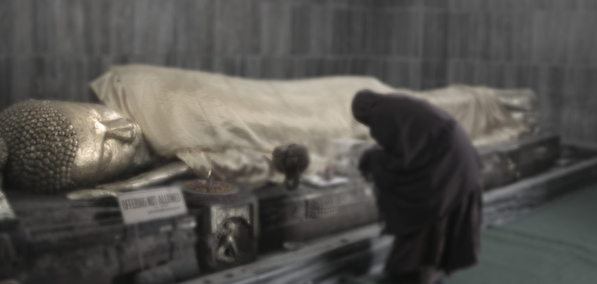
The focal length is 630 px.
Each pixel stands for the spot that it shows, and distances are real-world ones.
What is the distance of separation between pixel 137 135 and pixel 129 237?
0.62 m

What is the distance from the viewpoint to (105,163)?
2.61 m

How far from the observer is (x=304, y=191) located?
2935 mm

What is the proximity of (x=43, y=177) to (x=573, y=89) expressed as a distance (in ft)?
17.7

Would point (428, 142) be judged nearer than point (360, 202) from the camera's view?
Yes

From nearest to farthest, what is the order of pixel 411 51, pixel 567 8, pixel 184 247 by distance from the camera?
1. pixel 184 247
2. pixel 567 8
3. pixel 411 51

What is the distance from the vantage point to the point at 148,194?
2.35 metres

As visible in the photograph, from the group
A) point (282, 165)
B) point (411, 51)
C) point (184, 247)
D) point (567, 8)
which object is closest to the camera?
point (184, 247)

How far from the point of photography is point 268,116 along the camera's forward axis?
3.50m

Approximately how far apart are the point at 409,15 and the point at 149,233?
5.65 metres

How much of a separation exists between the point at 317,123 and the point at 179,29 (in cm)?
236

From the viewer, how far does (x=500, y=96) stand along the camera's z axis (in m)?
4.84

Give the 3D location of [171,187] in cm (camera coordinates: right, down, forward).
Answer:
(-50, 18, 245)

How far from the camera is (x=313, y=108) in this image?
12.7ft

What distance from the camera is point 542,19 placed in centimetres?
643

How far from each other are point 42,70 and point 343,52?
11.6 feet

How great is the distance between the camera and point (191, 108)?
311cm

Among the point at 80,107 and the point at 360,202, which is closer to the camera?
the point at 80,107

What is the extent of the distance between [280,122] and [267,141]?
185mm

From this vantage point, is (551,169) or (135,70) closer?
(135,70)

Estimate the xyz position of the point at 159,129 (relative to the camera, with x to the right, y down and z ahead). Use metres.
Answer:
(-0.66, -0.06, 2.98)

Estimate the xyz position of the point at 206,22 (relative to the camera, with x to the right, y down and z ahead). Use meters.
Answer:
(-0.86, -1.11, 5.84)

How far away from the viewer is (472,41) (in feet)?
22.9
